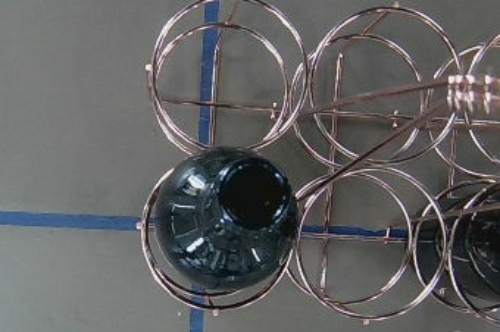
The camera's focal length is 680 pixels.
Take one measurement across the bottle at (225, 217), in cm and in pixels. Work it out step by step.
True size ≈ 6.7 cm
Edge pixels: (210, 150), (242, 286)
Size in the image = √((242 − 210)² + (286 − 150)²) = 140 px
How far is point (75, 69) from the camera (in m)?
0.479
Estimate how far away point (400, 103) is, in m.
0.488
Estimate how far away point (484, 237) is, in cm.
36.1
